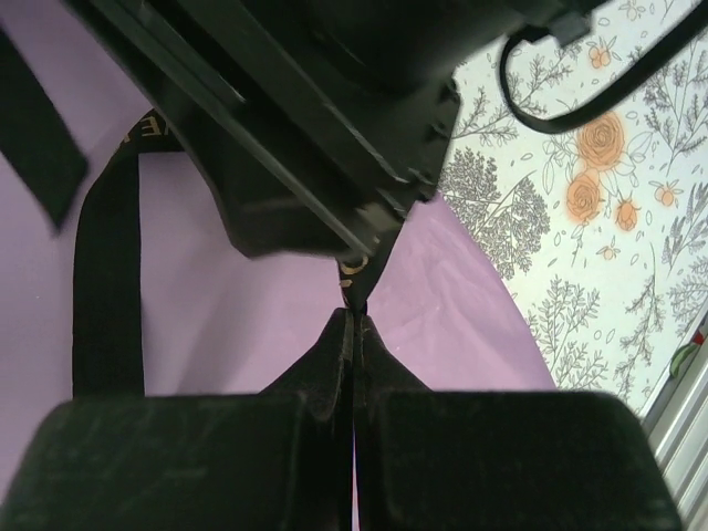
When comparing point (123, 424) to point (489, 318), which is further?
point (489, 318)

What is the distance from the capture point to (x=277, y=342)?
7.63 inches

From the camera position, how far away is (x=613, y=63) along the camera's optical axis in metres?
0.283

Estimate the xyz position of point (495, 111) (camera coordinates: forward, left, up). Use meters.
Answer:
(0.261, -0.088, 0.094)

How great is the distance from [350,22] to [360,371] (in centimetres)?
6.9

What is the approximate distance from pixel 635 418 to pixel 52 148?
20.2 cm

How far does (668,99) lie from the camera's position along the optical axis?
0.977 ft

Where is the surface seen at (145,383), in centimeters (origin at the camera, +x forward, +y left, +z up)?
(18.0, 8.5, -4.9)

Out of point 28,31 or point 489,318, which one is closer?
point 28,31

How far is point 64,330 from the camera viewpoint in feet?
0.553

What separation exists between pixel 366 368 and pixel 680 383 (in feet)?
1.126

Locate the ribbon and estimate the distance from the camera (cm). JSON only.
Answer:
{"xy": [107, 299], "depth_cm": 17.5}

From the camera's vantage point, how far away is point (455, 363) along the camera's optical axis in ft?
0.727

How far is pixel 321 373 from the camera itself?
3.57 inches

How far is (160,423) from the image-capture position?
0.106 ft

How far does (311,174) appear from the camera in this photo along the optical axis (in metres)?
0.106

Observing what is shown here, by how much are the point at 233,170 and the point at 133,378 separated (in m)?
0.103

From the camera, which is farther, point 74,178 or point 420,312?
point 420,312
